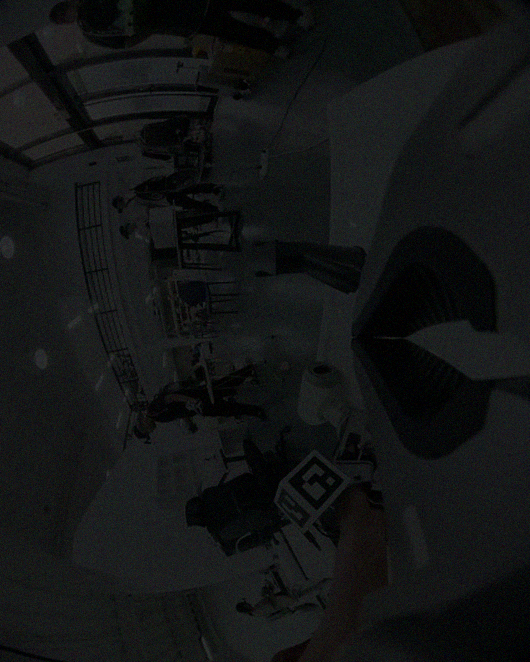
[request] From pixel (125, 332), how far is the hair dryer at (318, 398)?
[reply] My estimate is 5.87 meters.
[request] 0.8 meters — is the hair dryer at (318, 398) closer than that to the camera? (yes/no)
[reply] yes
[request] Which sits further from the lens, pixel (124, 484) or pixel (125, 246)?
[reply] Looks like pixel (125, 246).
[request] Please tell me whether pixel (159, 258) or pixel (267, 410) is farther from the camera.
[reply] I think pixel (159, 258).
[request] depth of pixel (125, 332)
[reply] About 4.60 meters from the camera.
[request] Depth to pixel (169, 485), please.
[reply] 2.34 meters or so.
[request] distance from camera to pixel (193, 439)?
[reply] Approximately 3.32 meters.
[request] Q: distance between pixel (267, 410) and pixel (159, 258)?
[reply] It's about 2.84 meters.
